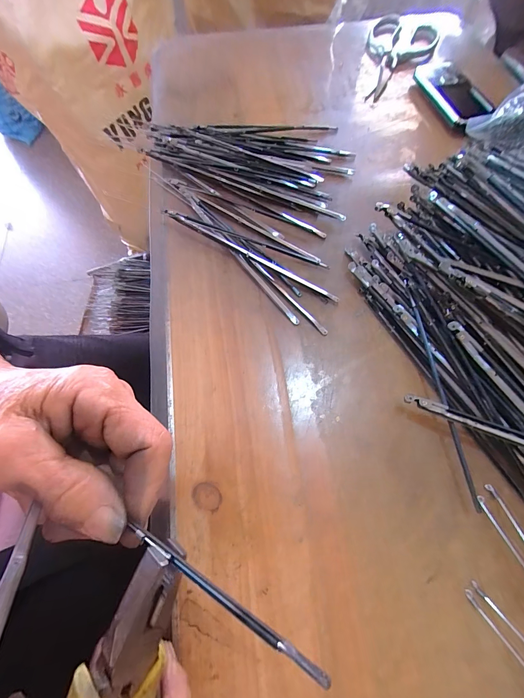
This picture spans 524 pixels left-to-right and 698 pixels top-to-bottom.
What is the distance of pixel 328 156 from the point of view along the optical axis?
0.336 metres

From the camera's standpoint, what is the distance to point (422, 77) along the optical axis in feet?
1.377

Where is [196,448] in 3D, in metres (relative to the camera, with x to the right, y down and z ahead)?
(-0.047, 0.072, 0.214)

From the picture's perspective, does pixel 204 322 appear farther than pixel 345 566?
Yes

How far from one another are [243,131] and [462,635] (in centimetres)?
47.4

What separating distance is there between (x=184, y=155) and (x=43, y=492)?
344mm

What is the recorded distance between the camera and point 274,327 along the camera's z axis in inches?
9.96

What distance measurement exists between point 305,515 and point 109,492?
0.126m

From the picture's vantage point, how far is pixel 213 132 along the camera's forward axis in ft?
1.118

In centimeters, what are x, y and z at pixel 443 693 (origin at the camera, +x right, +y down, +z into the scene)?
(9.7, 18.5, 15.8)

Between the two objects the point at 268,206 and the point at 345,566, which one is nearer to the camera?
the point at 345,566

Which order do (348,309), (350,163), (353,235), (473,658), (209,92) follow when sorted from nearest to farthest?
(473,658)
(348,309)
(353,235)
(350,163)
(209,92)

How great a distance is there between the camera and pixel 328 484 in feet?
0.666

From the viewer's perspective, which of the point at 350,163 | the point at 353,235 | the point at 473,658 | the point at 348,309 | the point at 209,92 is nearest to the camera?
the point at 473,658

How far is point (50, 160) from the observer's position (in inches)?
52.41

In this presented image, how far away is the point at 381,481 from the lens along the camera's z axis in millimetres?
202

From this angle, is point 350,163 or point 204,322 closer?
point 204,322

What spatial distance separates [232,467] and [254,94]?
1.597ft

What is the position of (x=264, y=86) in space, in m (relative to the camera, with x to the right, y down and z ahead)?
(0.004, -0.374, 0.421)

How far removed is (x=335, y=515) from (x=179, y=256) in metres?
0.255

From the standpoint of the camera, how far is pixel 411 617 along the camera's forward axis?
0.171 meters

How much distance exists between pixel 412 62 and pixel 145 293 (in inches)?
28.46

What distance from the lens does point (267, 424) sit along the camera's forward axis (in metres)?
0.218
